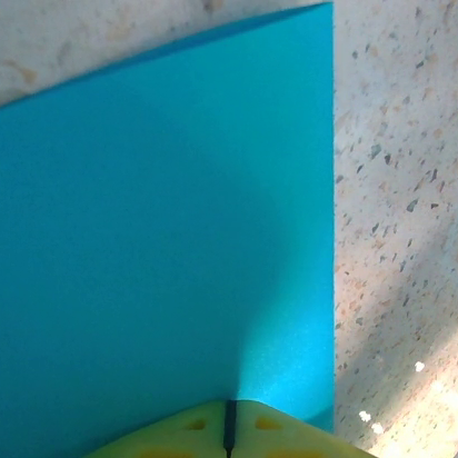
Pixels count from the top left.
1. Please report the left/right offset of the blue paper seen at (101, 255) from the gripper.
1.7 centimetres left.
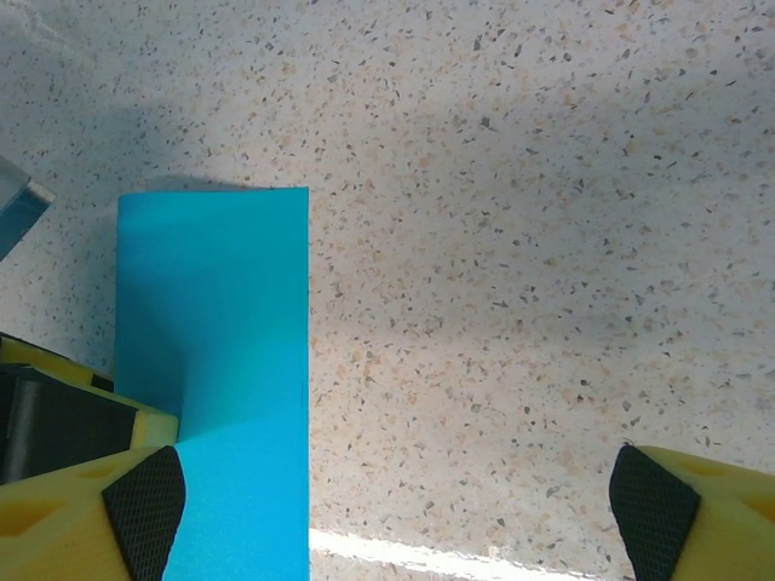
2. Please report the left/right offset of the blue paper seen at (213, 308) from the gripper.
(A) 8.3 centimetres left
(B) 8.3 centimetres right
(A) 8.3 centimetres left
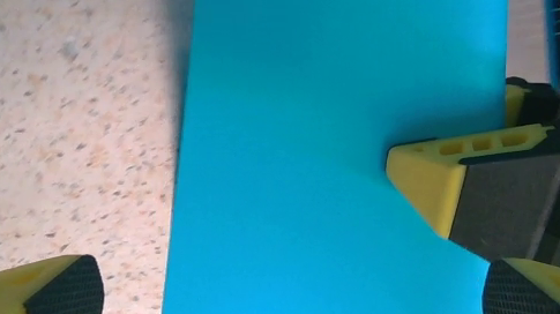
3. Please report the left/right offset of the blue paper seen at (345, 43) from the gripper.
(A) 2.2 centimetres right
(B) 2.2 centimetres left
(A) 2.2 centimetres right
